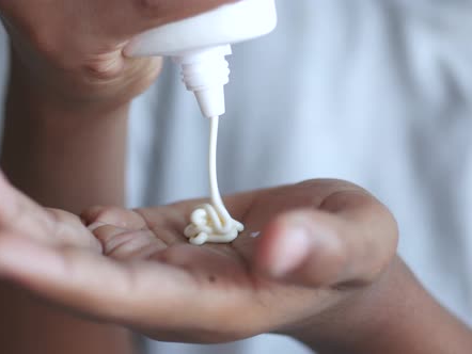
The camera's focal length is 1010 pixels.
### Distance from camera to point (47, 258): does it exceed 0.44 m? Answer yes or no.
No.

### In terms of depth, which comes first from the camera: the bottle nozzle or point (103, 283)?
Point (103, 283).

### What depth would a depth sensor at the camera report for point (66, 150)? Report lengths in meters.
0.538 m.

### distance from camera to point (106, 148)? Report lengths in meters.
0.542 m.

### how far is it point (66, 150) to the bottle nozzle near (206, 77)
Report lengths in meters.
0.184 m.

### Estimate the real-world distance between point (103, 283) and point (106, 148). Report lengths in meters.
0.264 m.

